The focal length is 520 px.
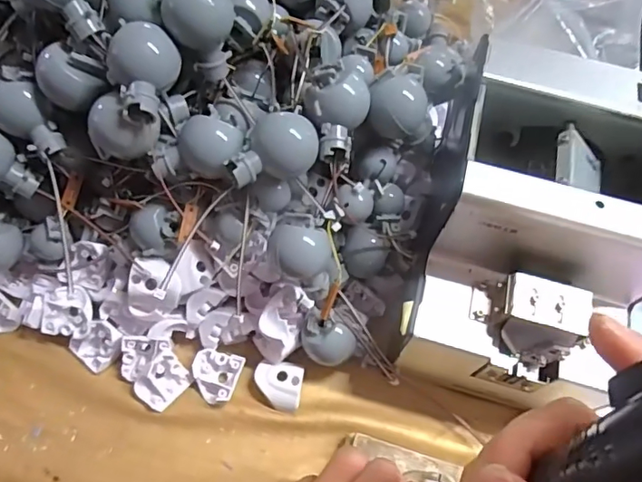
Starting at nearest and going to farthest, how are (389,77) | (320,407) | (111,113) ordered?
(111,113), (389,77), (320,407)

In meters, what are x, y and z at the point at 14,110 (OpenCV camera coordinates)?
(-0.176, -0.075, 0.298)

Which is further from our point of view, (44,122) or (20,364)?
(20,364)

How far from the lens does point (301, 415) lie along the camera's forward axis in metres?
0.34

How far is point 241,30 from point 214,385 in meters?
0.22

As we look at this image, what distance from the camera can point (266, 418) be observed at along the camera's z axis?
1.108ft

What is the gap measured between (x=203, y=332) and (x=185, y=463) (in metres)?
0.08

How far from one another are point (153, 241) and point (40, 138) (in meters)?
0.09

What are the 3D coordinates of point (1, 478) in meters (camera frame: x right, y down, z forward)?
(-0.191, 0.142, 0.309)

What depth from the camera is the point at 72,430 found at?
0.33 m

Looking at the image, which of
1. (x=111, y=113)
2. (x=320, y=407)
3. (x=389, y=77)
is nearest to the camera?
(x=111, y=113)

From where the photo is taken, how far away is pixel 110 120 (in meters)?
0.28

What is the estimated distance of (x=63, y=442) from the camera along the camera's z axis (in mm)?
324

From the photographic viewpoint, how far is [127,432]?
32.5 cm

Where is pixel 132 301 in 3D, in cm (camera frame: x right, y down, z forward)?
(-11.9, 3.8, 32.9)

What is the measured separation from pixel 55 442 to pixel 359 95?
281 mm

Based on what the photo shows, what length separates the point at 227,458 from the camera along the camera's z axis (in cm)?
32.5

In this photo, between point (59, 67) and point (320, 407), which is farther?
point (320, 407)

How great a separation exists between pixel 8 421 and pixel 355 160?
0.28 m

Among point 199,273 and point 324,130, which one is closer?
point 324,130

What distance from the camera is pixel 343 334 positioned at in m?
0.33

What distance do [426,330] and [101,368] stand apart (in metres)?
0.21

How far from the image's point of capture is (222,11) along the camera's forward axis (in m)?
0.28
